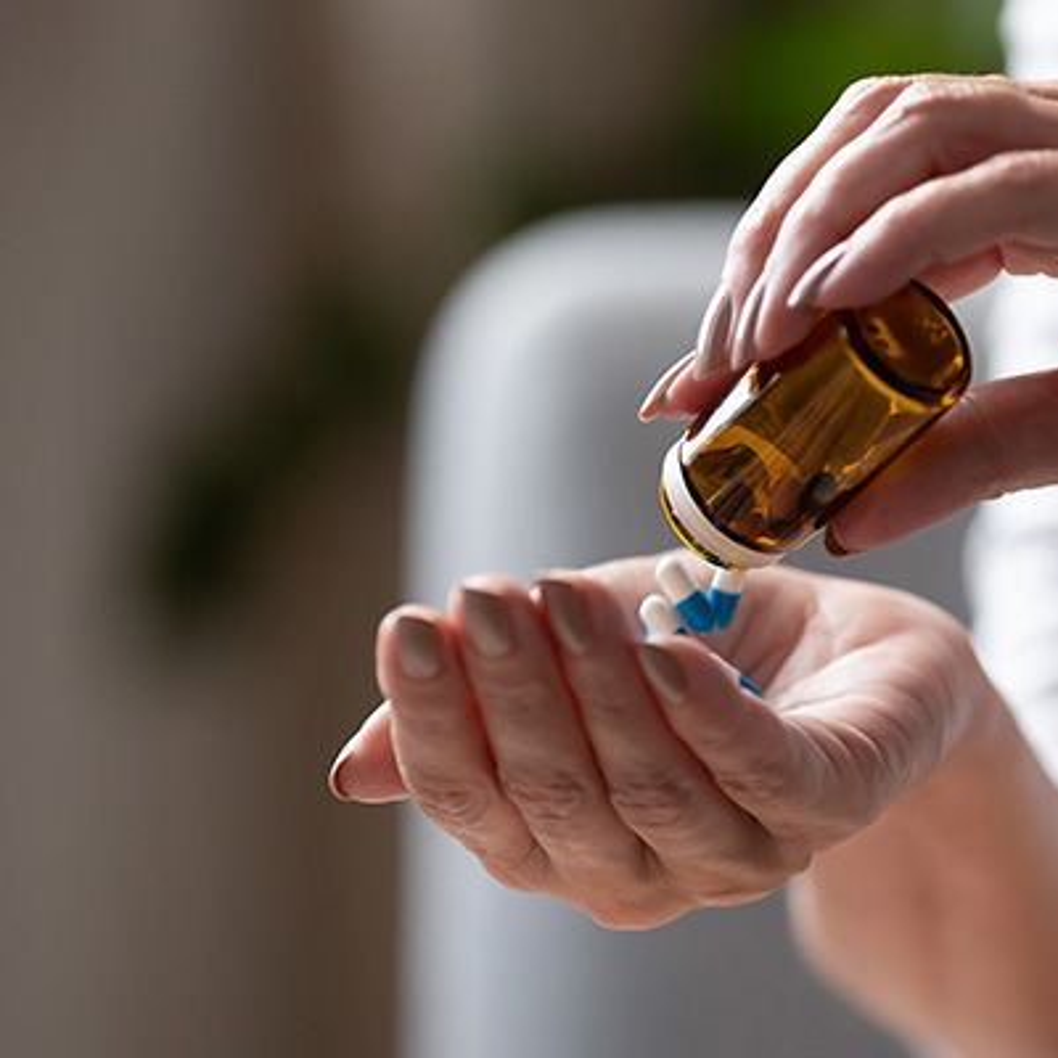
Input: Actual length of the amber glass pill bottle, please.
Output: 6.0 centimetres, roughly.
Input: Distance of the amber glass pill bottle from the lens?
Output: 61.5 centimetres from the camera.
